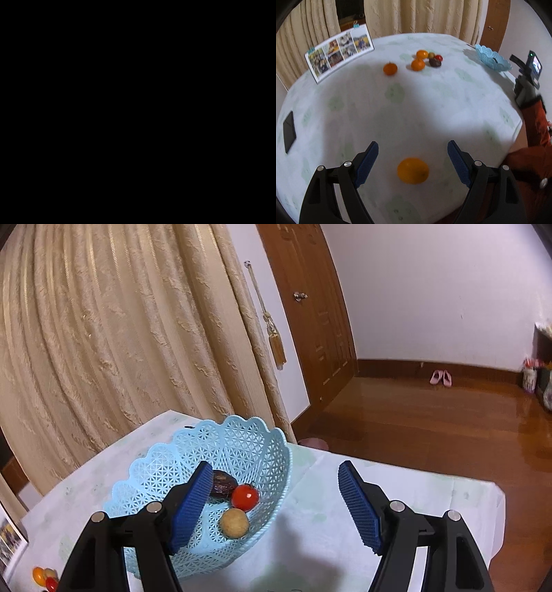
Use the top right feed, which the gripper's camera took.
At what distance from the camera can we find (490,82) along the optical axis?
28.3 centimetres

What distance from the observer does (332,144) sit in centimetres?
16.1

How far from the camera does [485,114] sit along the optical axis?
0.21 m

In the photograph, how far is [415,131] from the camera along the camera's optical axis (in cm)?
18.4

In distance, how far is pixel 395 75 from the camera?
0.906 ft

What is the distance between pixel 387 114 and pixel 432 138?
0.316 feet

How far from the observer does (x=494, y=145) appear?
0.537ft

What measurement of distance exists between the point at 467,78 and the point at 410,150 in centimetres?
26.4

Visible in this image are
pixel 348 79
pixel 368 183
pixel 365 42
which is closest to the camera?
pixel 368 183

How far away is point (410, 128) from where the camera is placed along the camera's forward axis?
0.19m

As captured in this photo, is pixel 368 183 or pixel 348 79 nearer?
pixel 368 183

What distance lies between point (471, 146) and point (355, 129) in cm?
22.3

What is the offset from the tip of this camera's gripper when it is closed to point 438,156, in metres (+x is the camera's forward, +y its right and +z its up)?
(0.028, 0.041, -0.034)

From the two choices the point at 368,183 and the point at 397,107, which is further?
the point at 397,107

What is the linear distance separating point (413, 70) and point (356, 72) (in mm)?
185

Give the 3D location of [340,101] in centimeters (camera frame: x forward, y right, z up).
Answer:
(22.3, -18.3, 3.0)

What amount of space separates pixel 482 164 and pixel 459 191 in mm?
102

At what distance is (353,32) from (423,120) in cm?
45.4

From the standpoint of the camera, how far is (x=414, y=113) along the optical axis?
0.21 meters

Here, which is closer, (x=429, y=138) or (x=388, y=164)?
(x=388, y=164)

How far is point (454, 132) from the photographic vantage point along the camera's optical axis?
183mm

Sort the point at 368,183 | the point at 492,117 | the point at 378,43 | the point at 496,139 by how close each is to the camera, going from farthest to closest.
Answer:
the point at 378,43 > the point at 492,117 > the point at 496,139 > the point at 368,183

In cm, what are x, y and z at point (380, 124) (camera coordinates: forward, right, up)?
(19.1, -6.0, -2.0)

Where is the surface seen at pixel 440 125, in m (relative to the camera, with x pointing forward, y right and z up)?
(0.192, 0.051, -0.022)

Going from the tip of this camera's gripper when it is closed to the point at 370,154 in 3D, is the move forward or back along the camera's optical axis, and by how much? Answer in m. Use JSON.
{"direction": "back", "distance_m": 0.043}

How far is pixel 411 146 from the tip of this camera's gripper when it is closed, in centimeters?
4.2

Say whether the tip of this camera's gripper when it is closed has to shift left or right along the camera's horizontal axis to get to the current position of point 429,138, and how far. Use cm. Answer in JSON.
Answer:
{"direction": "right", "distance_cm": 2.8}
